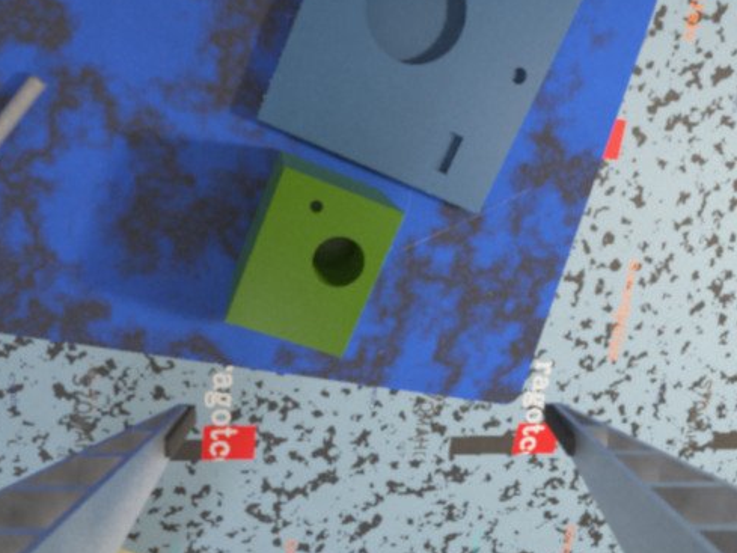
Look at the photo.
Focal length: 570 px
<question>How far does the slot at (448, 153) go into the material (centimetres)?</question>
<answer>0.4</answer>
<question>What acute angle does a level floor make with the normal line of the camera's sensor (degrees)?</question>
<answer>68</answer>
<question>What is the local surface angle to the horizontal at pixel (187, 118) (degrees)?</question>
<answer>0</answer>
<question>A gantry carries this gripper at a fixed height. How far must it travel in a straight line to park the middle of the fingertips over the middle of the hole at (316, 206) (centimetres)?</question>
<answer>3.0</answer>
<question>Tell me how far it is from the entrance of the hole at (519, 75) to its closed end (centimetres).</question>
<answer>0.5</answer>
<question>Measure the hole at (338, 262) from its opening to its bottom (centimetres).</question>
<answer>2.8</answer>
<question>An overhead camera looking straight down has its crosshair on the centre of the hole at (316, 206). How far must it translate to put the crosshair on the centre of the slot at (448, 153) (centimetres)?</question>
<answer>7.6</answer>
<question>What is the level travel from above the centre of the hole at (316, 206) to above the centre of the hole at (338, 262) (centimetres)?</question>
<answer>2.8</answer>
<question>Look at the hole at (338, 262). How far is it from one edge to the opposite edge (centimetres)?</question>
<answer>2.4</answer>
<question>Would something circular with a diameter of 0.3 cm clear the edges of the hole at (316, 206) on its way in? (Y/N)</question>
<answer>Y.</answer>
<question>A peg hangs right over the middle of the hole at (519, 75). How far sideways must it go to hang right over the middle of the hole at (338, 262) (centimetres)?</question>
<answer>13.0</answer>
